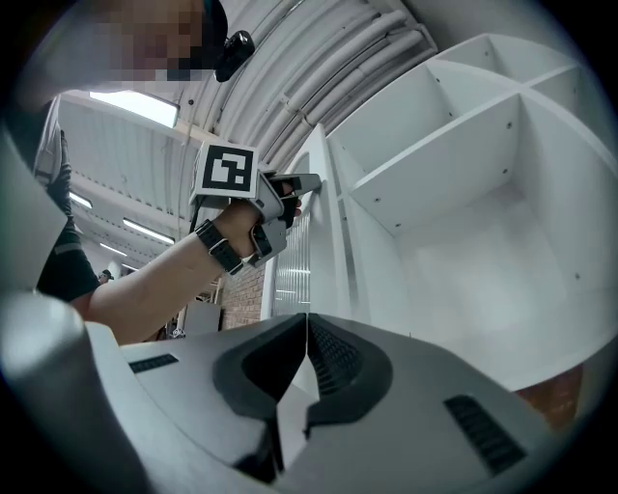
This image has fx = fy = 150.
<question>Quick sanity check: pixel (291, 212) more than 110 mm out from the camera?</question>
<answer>yes</answer>
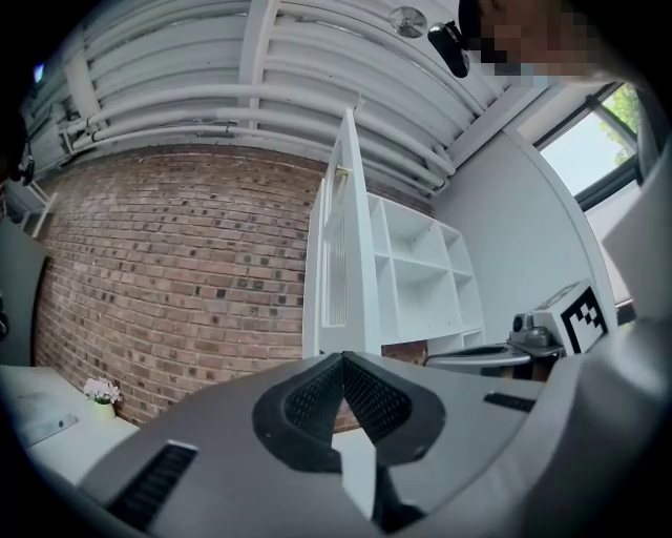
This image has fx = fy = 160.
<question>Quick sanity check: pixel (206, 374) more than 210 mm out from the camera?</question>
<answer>yes</answer>
